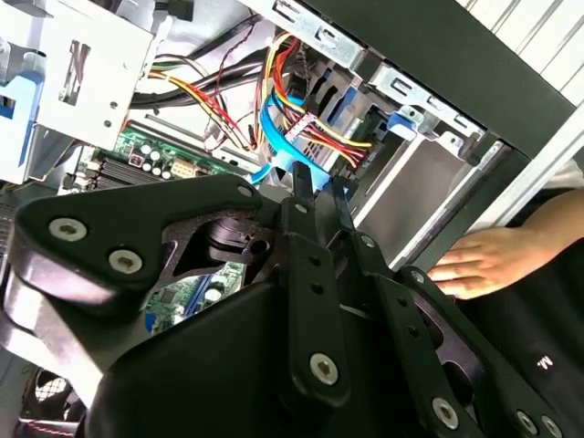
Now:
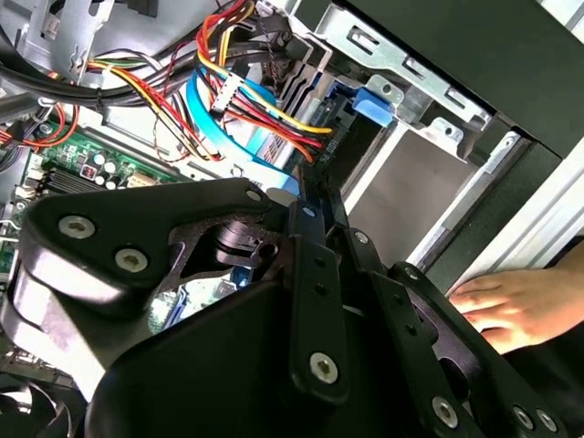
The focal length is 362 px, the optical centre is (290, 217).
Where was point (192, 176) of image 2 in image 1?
[222, 158]
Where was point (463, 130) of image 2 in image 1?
[463, 140]
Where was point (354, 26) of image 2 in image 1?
[396, 78]
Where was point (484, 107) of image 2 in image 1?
[480, 126]
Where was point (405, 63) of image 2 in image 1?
[428, 100]
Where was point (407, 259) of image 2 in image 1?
[417, 232]
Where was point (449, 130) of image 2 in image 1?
[453, 140]
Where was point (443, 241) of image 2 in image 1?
[445, 218]
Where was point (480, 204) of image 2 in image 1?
[473, 192]
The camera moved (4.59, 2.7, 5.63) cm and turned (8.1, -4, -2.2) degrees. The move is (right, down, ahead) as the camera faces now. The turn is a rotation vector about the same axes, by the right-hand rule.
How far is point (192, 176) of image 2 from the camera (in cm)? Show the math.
Match in image 1: (222, 158)
Lens distortion: small
Without the rotation = (222, 158) rotated by (-8.1, 4, 2.2) degrees = (250, 208)
Disparity in x = 250 − 192 = 58 px
Pixels from centre = 250 − 290 = -40 px
Depth = (focal length × move right − pixels from centre × move ahead) / disparity = (362 × 4.59 − (-40) × 5.63) / 58 = (1661.58 − (-225.2)) / 58 = 1886.78 / 58 = 32.5 cm
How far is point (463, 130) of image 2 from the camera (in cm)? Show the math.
Match in image 1: (463, 140)
Lens distortion: small
Without the rotation = (463, 140) rotated by (-8.1, 4, 2.2) degrees = (493, 198)
Disparity in y = 198 − 130 = 68 px
Pixels from centre = 198 − 217 = -19 px
Depth = (focal length × move down − pixels from centre × move ahead) / disparity = (362 × 2.7 − (-19) × 5.63) / 68 = (977.4 − (-106.97)) / 68 = 1084.37 / 68 = 15.9 cm
